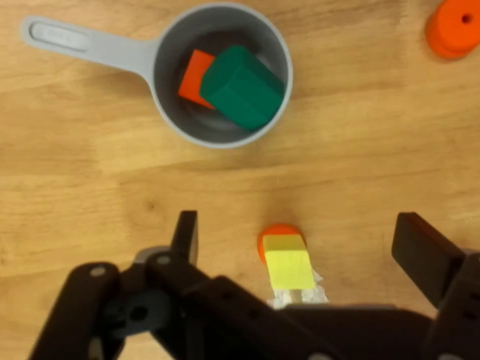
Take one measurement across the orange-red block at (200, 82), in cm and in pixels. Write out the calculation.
Real size ≈ 3.2 cm
Endpoints: (194, 102), (210, 54)
Apparent size = √((210 − 194)² + (102 − 54)²) = 51 px
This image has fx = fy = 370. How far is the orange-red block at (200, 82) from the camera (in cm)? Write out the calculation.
Depth = focal length × real size / apparent size = 370 × 3.2 / 51 = 23.2 cm
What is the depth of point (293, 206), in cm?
29.4
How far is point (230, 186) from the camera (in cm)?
29.4
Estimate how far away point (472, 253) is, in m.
0.12
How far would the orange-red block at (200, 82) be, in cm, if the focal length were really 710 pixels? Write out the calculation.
Depth = focal length × real size / apparent size = 710 × 3.2 / 51 = 44.5 cm
